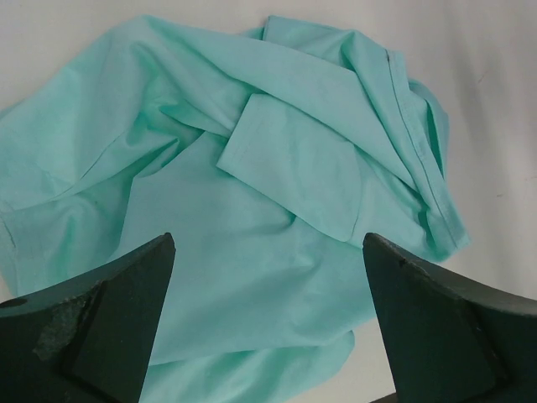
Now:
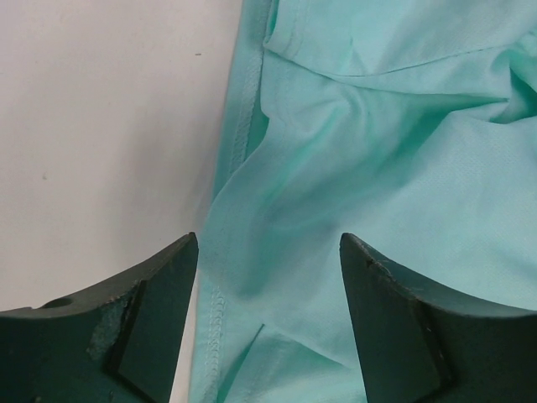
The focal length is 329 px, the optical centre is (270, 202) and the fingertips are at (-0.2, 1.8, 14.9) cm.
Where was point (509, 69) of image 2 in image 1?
[149, 130]
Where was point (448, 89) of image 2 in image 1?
[122, 165]
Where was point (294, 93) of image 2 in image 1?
[38, 223]
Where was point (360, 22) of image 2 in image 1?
[45, 159]
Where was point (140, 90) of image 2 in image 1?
out of view
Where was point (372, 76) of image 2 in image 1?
[77, 184]
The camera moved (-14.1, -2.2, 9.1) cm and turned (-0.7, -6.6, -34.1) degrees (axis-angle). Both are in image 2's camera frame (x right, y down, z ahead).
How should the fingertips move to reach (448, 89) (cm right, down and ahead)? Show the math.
In image 1: (122, 165)
Lens distortion: small
Corrected for the turn = (122, 165) rotated by (0.7, 6.6, 34.1) degrees = (208, 99)
Shift in x = 208 - 448 = -240 px
Pixels from centre = 208 - 270 = -62 px
Depth = (focal length × move right - pixels from centre × move ahead) / shift = (329 × (-14.1) - (-62) × 9.1) / (-240) = (-4638.9 - (-564.2)) / (-240) = -4074.7 / (-240) = 17.0 cm
Right of the camera = (x - centre x) × depth / focal length = (448 - 270) × 17.0 / 329 = 9.2 cm
Down from the camera = (y - centre y) × depth / focal length = (89 - 202) × 17.0 / 329 = -5.8 cm
Offset = (right, down, depth) - fingertips = (9.2, -5.8, 17.0) - (-0.2, 1.8, 14.9) = (9.4, -7.6, 2.1) cm
Between the fingers? no
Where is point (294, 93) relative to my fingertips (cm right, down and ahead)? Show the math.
In image 1: (38, 223)
Lens distortion: small
Corrected for the turn = (38, 223) rotated by (0.7, 6.6, 34.1) degrees = (115, 104)
Shift in x = 115 - 294 = -179 px
Pixels from centre = 115 - 270 = -155 px
Depth = (focal length × move right - pixels from centre × move ahead) / shift = (329 × (-14.1) - (-155) × 9.1) / (-179) = (-4638.9 - (-1410.5)) / (-179) = -3228.4 / (-179) = 18.0 cm
Right of the camera = (x - centre x) × depth / focal length = (294 - 270) × 18.0 / 329 = 1.3 cm
Down from the camera = (y - centre y) × depth / focal length = (93 - 202) × 18.0 / 329 = -6.0 cm
Offset = (right, down, depth) - fingertips = (1.3, -6.0, 18.0) - (-0.2, 1.8, 14.9) = (1.5, -7.8, 3.1) cm
Between the fingers? no
